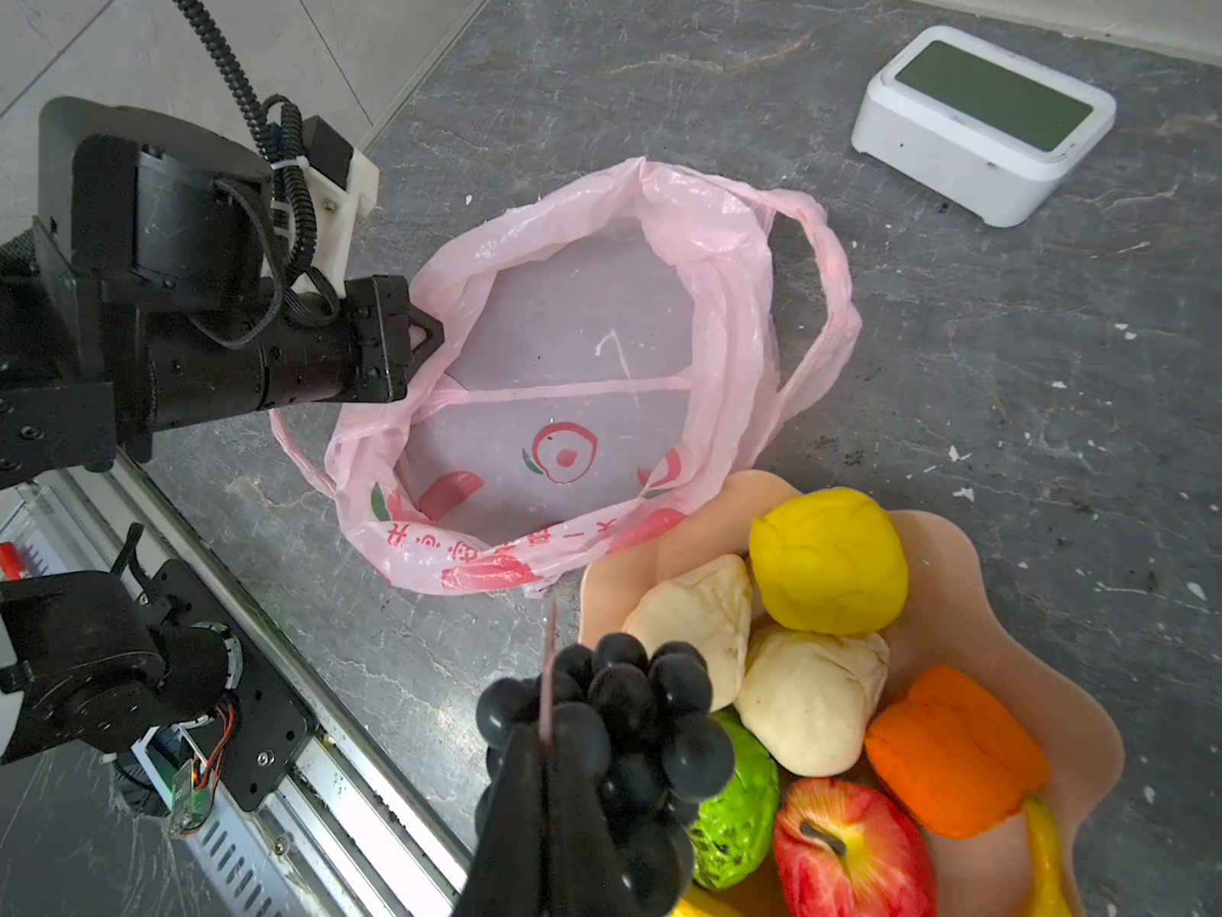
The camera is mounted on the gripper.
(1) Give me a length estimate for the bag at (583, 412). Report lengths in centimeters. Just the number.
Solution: 32.5
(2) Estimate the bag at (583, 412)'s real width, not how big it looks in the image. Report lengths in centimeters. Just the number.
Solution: 21.5
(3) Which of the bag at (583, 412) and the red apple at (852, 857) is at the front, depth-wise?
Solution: red apple
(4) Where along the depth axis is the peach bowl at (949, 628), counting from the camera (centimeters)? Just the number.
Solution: 26.6
